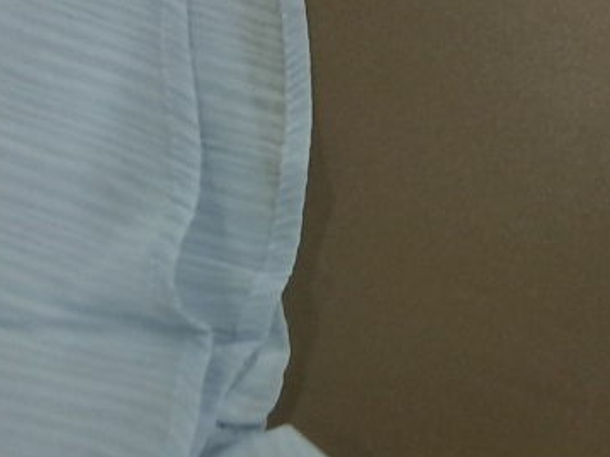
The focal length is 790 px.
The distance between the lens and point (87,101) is 23.6 cm.
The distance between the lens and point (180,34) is 23.5 cm.
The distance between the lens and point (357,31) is 23.2 cm.
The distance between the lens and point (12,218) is 23.4 cm.
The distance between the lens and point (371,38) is 23.1 cm.
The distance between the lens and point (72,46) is 23.8 cm.
